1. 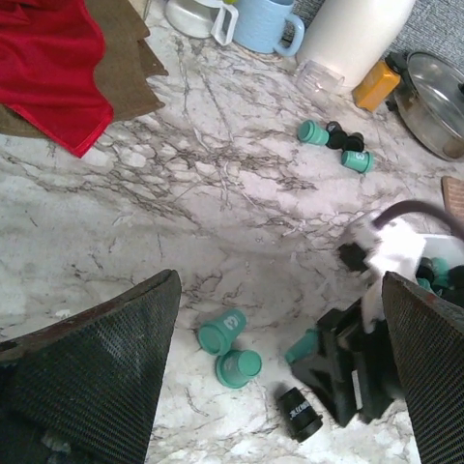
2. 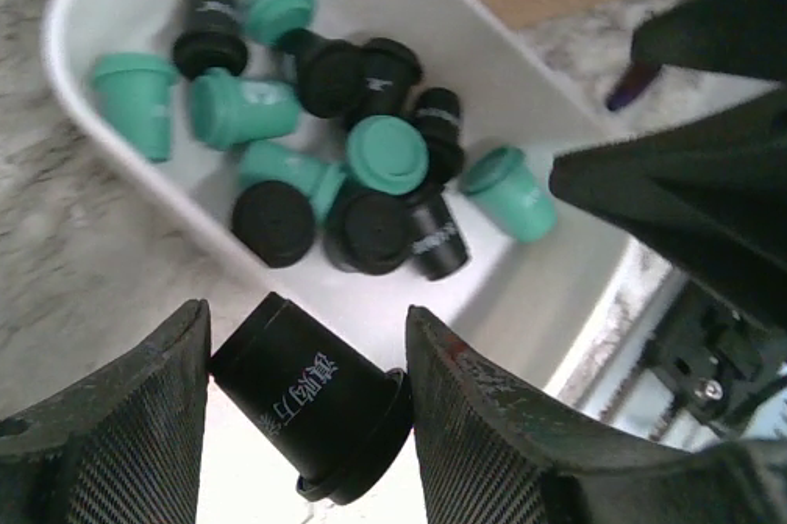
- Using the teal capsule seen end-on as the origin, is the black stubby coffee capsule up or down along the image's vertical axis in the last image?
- Down
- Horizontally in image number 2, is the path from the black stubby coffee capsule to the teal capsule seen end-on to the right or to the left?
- Right
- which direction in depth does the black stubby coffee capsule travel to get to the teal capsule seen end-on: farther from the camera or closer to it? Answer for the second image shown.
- Farther
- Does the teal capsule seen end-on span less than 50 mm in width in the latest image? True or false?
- True
